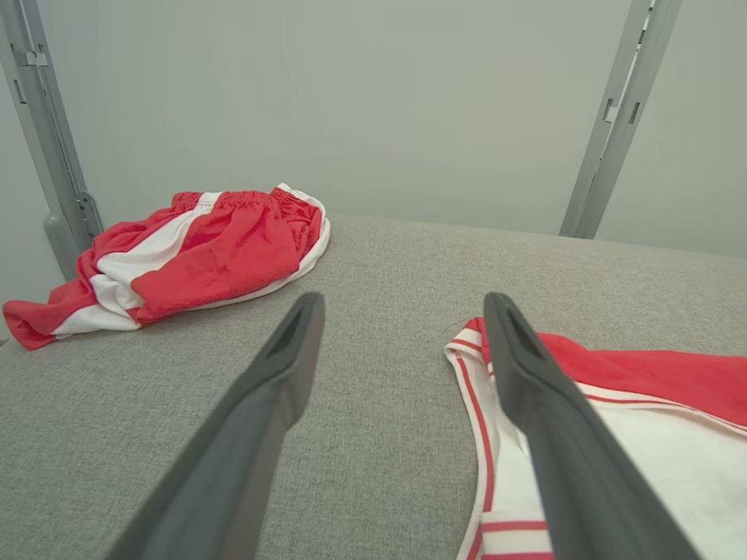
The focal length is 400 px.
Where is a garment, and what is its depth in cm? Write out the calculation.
Position in the image: (211, 253)
Edge pixels: (59, 287), (325, 217)
Span in pixels = √((325 − 59)² + (287 − 217)²) = 275 px
Real span ≈ 22.7 cm
Distance from the camera = focal length × real span ÷ span in pixels = 400 × 22.7 ÷ 275 = 33.0 cm
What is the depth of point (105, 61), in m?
0.68
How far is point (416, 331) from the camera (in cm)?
30.1
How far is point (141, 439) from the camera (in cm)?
21.8
